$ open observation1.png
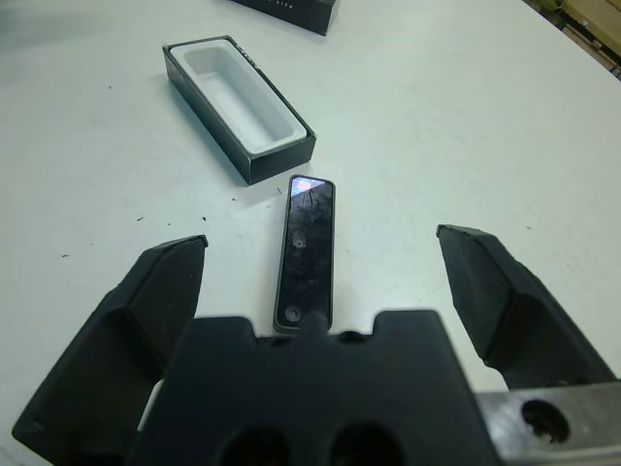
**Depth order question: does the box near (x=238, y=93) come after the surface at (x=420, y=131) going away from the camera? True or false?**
False.

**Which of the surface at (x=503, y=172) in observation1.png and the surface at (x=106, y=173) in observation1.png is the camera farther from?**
surface at (x=503, y=172) in observation1.png

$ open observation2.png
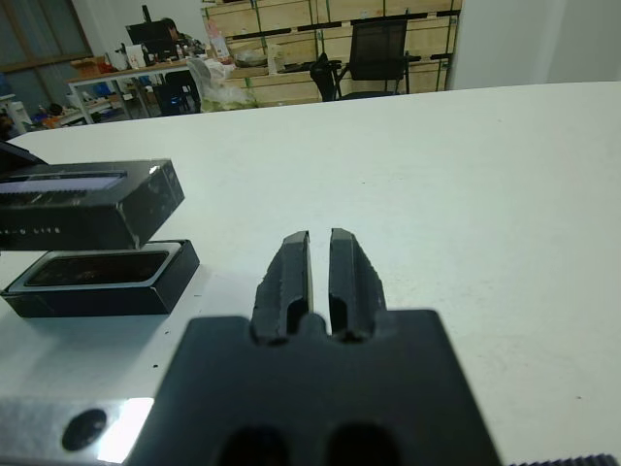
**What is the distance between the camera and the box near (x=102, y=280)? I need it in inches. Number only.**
6.7

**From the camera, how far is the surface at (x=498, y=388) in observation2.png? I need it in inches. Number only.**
4.7

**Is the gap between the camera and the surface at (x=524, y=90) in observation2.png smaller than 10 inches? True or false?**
False.

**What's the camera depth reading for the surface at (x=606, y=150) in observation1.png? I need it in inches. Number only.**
11.8

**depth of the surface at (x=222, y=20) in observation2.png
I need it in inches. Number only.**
107.2

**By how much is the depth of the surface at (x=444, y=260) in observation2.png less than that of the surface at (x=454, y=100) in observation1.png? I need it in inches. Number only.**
3.3

